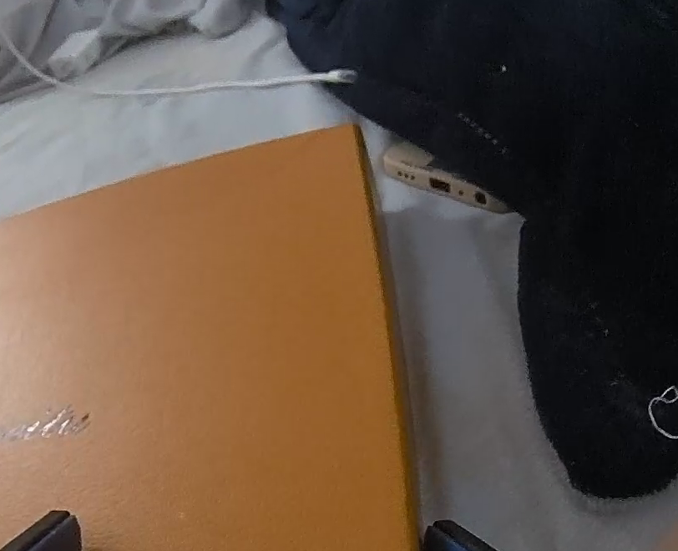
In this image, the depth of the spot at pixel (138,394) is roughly 14.7 cm.
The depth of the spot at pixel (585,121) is 16.3 cm.
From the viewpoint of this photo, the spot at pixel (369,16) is 29.6 cm away.
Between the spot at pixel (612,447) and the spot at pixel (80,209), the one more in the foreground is the spot at pixel (612,447).
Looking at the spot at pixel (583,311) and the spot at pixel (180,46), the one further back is the spot at pixel (180,46).
